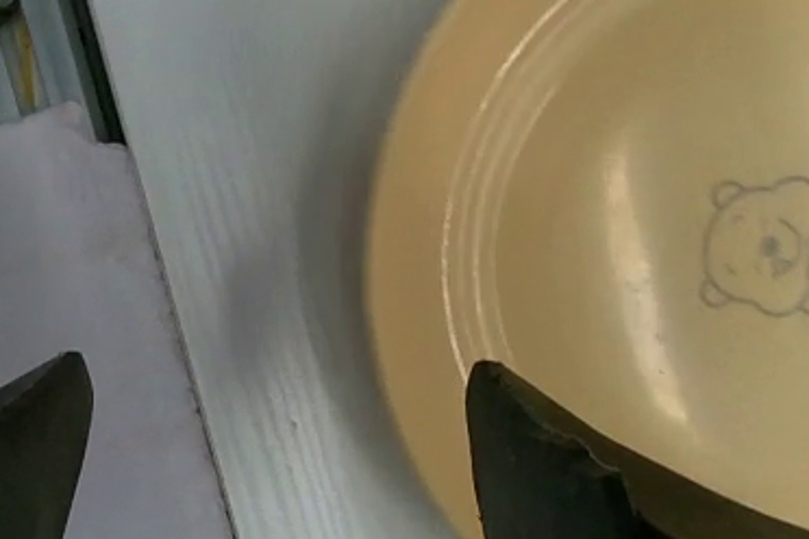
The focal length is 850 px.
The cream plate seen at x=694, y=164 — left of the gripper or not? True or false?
False
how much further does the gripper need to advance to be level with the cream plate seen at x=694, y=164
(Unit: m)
Approximately 0.066 m.
